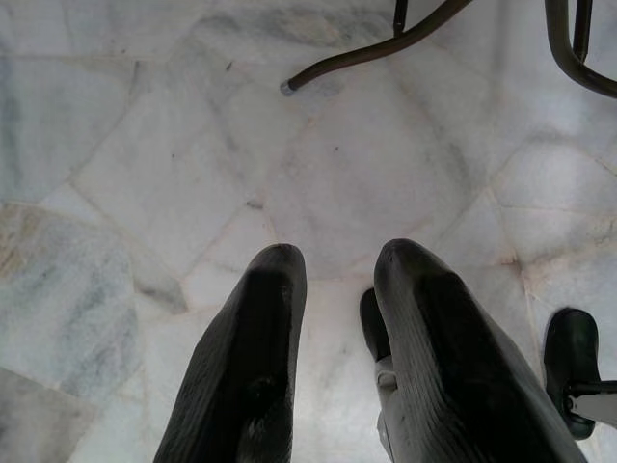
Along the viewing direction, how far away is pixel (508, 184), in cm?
66.4
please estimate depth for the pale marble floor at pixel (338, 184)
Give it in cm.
70.9
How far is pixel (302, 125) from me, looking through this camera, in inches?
28.8
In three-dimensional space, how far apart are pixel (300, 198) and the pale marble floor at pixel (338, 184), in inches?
3.0
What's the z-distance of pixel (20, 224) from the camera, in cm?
80.9
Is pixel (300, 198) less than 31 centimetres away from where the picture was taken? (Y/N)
N.
